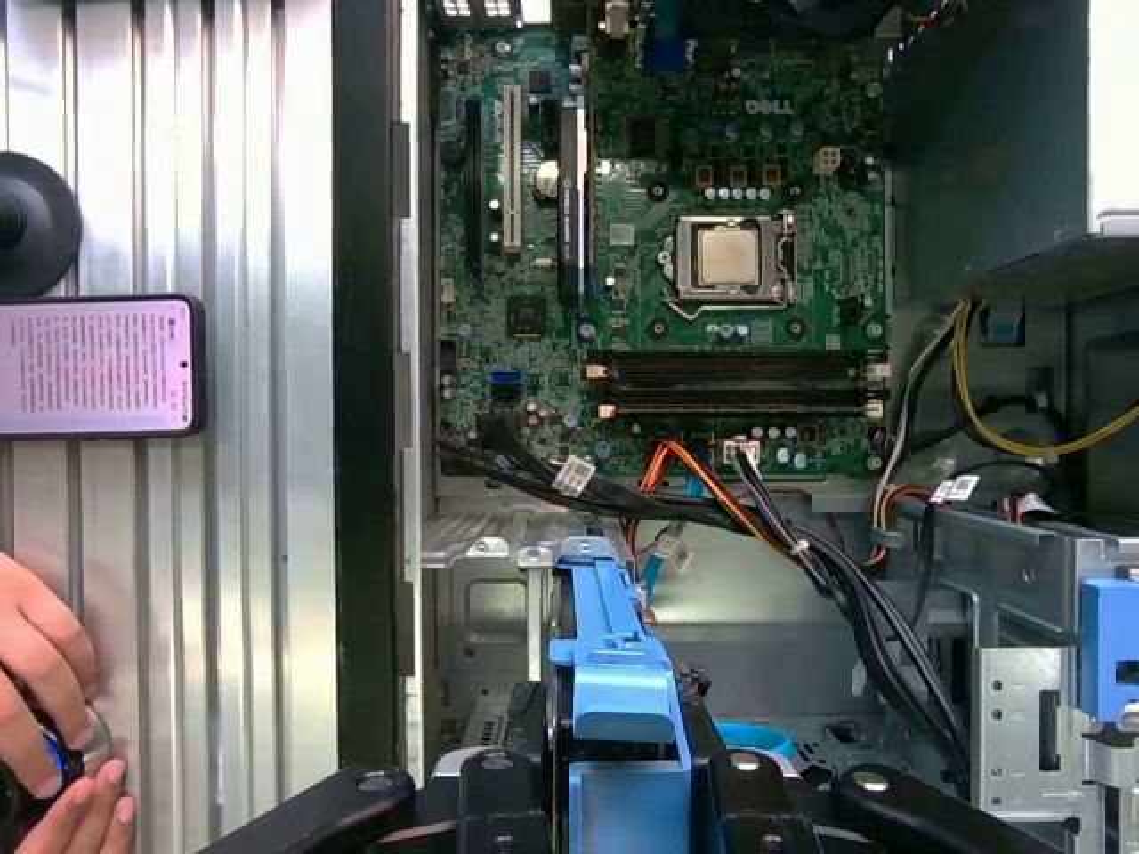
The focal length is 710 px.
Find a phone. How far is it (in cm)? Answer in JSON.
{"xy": [93, 365], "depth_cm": 39.0}
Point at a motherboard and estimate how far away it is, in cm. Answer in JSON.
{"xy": [662, 212], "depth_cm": 38.6}
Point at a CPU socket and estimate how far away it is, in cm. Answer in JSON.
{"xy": [721, 258], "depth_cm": 38.2}
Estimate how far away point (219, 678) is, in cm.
40.6
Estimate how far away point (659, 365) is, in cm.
37.7
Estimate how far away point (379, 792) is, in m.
0.099
